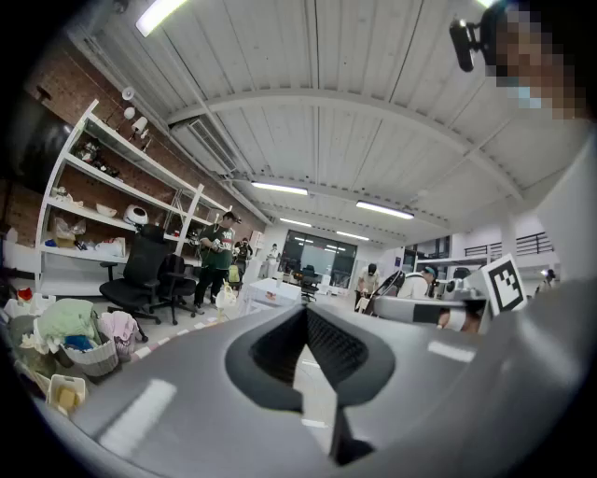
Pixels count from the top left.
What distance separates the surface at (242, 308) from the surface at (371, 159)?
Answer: Best guess: 2.75 metres.
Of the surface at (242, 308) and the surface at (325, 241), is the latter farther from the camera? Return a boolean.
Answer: true
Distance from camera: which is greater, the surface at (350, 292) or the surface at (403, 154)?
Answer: The farther one is the surface at (350, 292).
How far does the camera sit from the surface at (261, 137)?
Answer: I'd estimate 1.92 metres.
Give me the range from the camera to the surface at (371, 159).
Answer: Maybe 1.85 metres.
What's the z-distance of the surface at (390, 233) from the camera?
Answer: It's roughly 4.52 metres from the lens.
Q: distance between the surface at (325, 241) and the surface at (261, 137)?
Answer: I get 4.15 metres.
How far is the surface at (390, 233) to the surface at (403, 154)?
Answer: approx 3.61 metres
